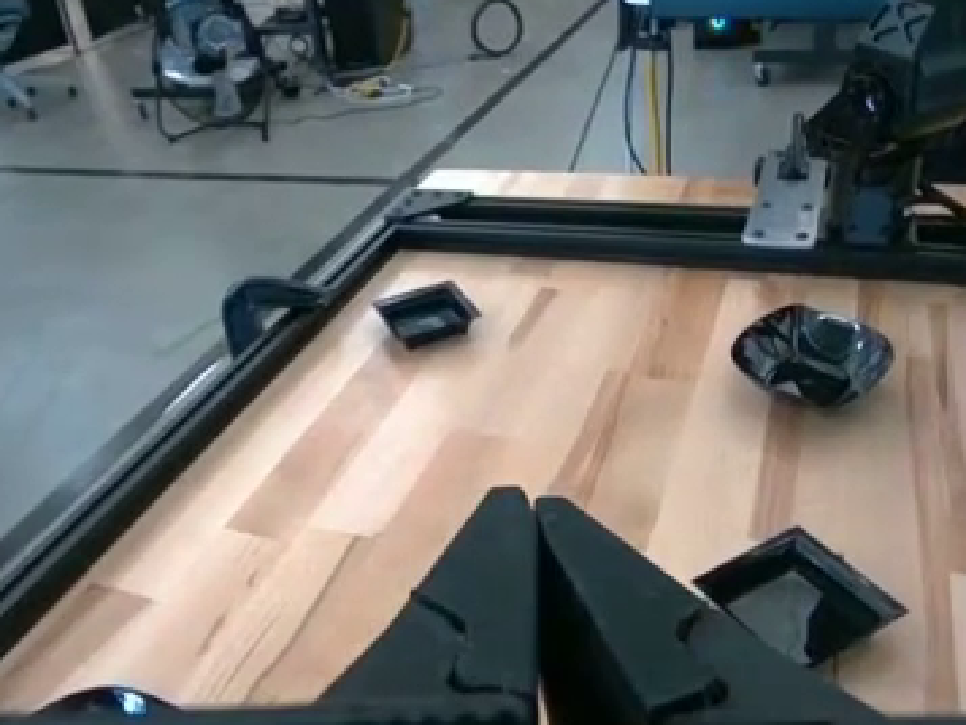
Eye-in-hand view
left/right distance from the fingertips to the small black dish located at (x=807, y=353)
Report lengths in cm.
Should be 18.6 cm to the right.
How far must the end effector move forward until its tips are level with the small black dish located at (x=807, y=353) (cm)?
Close to 38.0 cm.
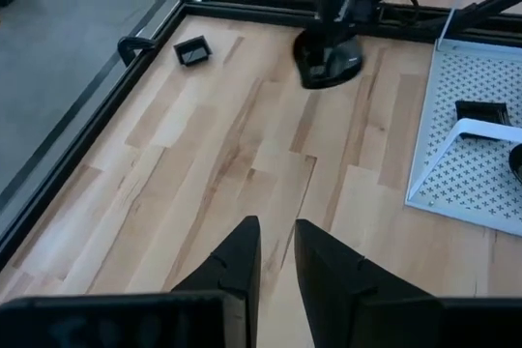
left/right distance from the fingertips to the white perforated tray located at (x=464, y=187)
Report lengths in cm.
Should be 26.3 cm to the right.
How far must the end effector move forward until its tips are level with the white perforated tray located at (x=464, y=187) (cm)?
Close to 27.5 cm.
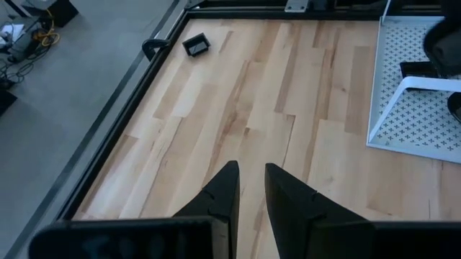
left/right distance from the fingertips to the white perforated tray located at (x=420, y=129)
Report lengths in cm.
Should be 29.8 cm to the right.
How far must the end effector move forward until its tips are level with the white perforated tray located at (x=420, y=129) (cm)?
Close to 26.2 cm.
